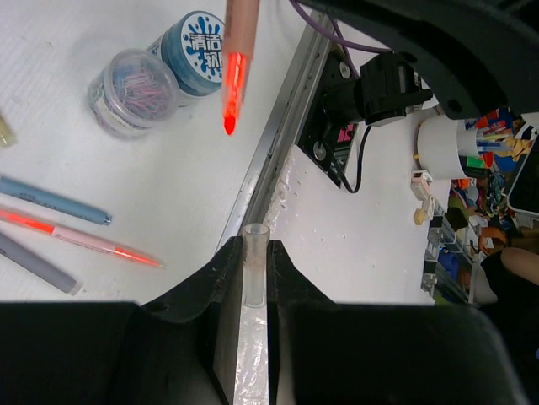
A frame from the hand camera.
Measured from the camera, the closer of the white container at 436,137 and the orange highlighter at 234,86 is the orange highlighter.
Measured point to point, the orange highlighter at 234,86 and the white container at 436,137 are 69.5 cm apart.
